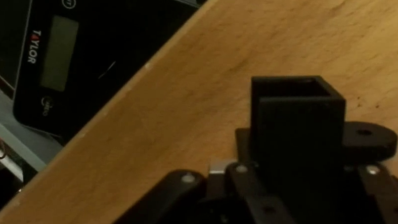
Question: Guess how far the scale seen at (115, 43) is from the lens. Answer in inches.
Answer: 11.4

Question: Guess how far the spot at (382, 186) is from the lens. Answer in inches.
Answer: 4.4

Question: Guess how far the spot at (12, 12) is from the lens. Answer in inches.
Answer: 12.1

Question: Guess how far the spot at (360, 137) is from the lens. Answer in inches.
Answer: 5.5

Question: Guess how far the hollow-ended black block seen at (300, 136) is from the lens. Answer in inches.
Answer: 5.0

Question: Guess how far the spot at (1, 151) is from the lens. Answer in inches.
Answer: 53.3

